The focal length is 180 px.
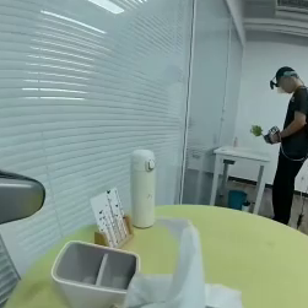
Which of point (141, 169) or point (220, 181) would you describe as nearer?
point (141, 169)

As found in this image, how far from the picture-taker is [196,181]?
1605 millimetres

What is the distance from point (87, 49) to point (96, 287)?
2.091 feet

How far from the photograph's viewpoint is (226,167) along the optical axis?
8.083 ft

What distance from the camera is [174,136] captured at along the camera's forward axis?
1146 millimetres

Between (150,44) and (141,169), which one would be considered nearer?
(141,169)

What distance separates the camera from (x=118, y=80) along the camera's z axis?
0.71 metres

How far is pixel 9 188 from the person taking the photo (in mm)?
103

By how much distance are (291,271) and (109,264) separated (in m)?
0.39

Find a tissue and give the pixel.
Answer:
[179, 287]

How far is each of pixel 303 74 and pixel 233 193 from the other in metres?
2.43

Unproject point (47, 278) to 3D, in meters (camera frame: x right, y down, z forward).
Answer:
(-0.218, 0.224, 0.281)

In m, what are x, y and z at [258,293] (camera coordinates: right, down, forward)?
(0.189, 0.241, 0.233)

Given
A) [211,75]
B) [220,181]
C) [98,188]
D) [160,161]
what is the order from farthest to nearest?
[220,181] > [211,75] > [160,161] > [98,188]

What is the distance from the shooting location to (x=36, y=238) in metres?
0.46

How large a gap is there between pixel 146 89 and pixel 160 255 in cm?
71.6

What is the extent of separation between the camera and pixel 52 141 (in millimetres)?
514

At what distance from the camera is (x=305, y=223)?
68.30 inches
